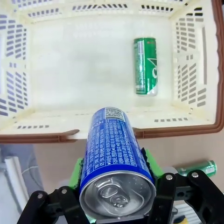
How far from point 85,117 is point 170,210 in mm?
271

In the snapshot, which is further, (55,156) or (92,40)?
(55,156)

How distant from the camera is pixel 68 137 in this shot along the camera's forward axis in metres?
0.230

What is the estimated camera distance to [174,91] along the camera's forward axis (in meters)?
0.399

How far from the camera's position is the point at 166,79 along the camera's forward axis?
40.4 centimetres

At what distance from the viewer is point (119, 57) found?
1.283ft

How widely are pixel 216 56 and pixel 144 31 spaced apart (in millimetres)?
215

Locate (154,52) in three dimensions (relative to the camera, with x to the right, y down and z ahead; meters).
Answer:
(0.092, -0.131, 0.348)

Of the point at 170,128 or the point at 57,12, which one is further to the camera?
the point at 57,12

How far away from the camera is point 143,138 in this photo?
0.768ft

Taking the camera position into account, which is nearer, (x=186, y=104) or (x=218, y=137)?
(x=186, y=104)

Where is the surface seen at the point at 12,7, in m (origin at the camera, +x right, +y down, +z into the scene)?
(-0.199, -0.207, 0.244)

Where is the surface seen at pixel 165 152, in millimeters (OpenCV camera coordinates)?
(151, 114, 449)

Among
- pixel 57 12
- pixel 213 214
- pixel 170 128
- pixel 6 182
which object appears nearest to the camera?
pixel 213 214

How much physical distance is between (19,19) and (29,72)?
136mm

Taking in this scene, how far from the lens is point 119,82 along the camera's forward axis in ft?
1.317

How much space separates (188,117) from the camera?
29.2cm

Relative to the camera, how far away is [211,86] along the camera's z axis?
0.238 meters

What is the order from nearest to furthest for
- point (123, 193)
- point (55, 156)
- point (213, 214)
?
1. point (213, 214)
2. point (123, 193)
3. point (55, 156)

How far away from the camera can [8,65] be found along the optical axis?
279mm

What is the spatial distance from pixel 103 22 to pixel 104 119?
303mm

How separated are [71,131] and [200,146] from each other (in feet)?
1.300

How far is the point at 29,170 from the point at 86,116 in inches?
45.66
